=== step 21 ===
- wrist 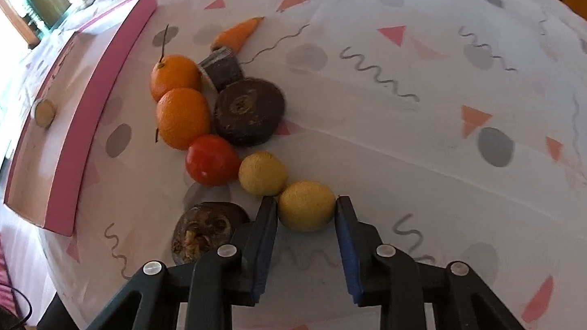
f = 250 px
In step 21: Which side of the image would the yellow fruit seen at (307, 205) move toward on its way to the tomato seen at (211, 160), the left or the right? left
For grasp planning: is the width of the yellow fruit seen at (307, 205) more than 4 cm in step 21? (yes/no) No
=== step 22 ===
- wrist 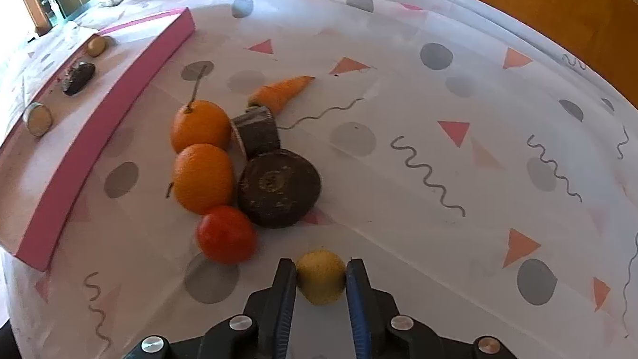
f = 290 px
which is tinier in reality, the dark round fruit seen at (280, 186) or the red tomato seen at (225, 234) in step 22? red tomato
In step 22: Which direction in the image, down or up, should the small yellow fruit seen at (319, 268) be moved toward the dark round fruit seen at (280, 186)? up
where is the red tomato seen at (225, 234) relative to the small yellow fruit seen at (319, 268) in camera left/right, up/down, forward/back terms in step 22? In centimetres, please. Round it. left: 5, up: 1 and forward: 2
